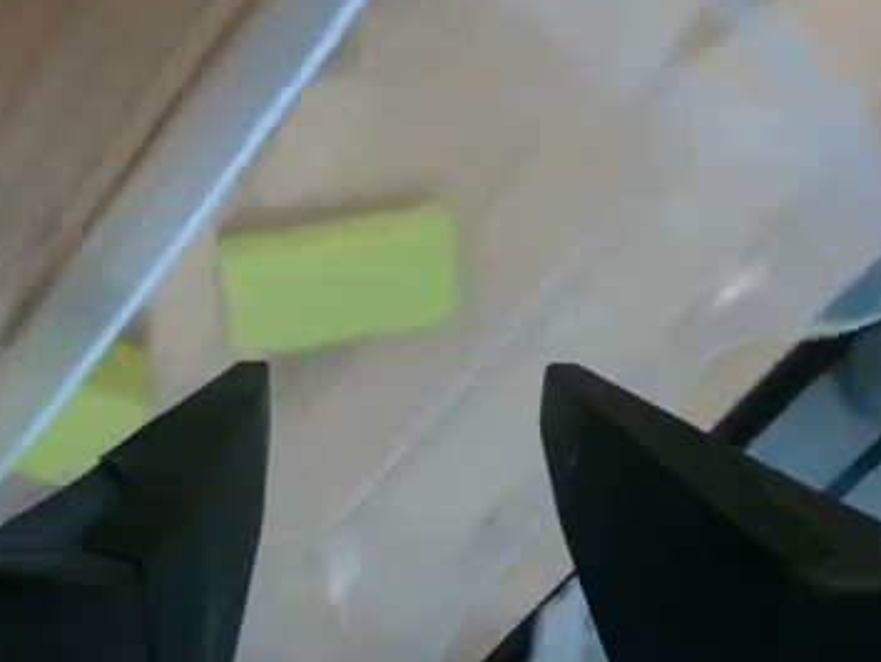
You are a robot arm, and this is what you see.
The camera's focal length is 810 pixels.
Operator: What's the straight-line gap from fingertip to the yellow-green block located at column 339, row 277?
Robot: Roughly 112 mm
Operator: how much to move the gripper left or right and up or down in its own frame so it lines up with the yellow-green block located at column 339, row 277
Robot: Left 12 mm; down 23 mm
